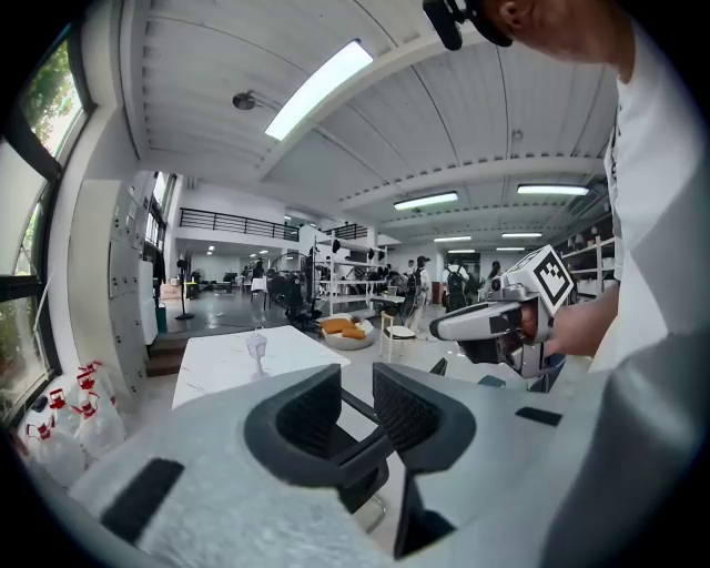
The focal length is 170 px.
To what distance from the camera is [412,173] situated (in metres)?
2.477

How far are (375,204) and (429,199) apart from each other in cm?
138.4

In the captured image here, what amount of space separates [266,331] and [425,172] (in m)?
3.152

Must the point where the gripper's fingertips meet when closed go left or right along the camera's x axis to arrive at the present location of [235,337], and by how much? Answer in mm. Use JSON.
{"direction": "left", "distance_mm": 737}

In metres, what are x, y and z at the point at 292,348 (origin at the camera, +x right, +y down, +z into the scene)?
(-0.328, 0.356, 0.837)

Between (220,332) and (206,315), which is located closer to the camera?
(220,332)

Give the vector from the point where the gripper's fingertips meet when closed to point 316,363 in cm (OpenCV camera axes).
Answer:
(-17.3, 31.2, 59.6)

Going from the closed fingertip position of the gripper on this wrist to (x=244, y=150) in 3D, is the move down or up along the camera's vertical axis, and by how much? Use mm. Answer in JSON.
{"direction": "up", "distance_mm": 1956}

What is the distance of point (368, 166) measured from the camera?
2.337 metres

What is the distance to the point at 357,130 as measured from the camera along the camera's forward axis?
1602mm

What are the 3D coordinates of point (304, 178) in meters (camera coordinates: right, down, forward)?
(-0.883, -1.904, 2.683)

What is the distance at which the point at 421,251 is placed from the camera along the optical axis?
464.3 centimetres

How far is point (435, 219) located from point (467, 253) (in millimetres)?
1588

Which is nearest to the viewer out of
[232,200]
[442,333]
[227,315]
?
[442,333]

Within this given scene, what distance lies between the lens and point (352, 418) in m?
1.155

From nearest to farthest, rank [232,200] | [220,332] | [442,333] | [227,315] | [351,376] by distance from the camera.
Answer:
1. [442,333]
2. [351,376]
3. [220,332]
4. [227,315]
5. [232,200]

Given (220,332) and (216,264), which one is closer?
(220,332)

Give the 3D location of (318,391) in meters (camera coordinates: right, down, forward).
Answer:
(-0.018, 0.058, 0.080)

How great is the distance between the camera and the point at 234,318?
9.768ft

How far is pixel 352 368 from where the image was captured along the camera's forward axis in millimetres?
1964

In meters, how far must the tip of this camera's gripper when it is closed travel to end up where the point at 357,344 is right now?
2.556

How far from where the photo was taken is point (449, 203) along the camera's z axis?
334.6 centimetres

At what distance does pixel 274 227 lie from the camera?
4482 mm

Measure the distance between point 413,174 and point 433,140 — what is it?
2.810 feet

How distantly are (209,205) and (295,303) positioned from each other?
387.2 centimetres

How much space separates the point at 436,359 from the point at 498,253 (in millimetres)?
4169
